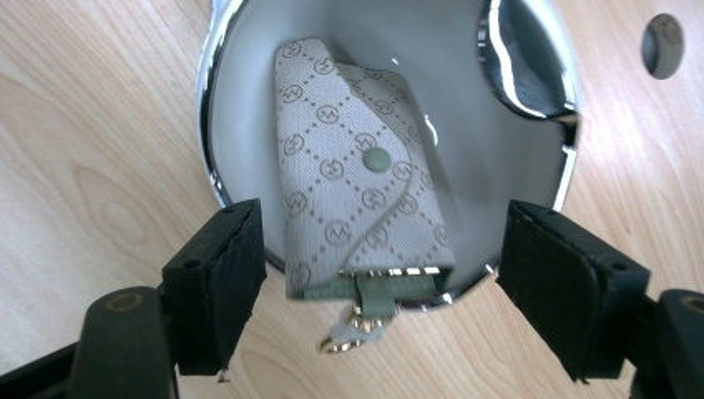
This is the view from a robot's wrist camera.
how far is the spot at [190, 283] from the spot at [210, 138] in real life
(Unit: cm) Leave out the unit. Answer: 6.5
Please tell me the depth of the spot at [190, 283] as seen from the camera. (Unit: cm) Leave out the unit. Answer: 6.4
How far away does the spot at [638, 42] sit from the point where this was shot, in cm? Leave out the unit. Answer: 27.3
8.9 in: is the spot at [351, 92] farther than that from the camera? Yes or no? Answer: no
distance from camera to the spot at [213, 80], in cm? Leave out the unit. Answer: 10.5
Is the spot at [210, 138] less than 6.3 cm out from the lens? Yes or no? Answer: no
